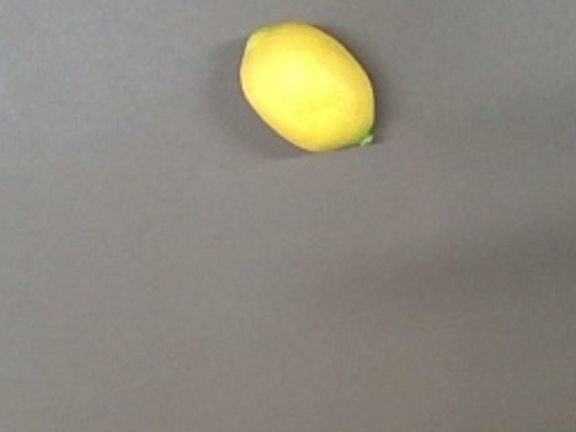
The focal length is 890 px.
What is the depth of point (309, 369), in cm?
59.2
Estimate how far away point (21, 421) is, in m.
0.61
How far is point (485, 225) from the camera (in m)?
0.56
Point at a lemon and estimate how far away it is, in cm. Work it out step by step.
Position in the image: (305, 83)
Endpoints: (243, 86), (371, 86)
Apparent size = 371 - 243 = 128 px
Actual size ≈ 7.4 cm
Depth = focal length × actual size / apparent size = 890 × 7.4 / 128 = 51.5 cm
